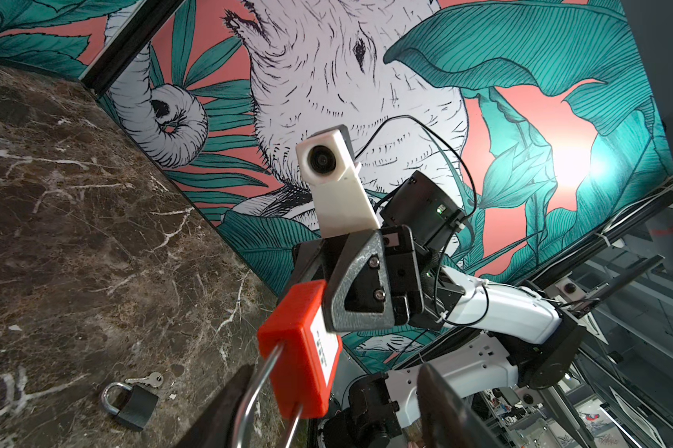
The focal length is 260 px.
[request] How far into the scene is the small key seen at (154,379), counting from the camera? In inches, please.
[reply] Close to 12.0 in.
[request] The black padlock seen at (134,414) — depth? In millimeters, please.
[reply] I'd say 260 mm.
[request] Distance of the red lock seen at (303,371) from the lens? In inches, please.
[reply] 4.0 in or so.
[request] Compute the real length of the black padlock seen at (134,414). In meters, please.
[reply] 0.052 m or so.
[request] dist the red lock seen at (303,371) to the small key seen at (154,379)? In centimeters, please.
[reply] About 30.2 cm, straight-line.
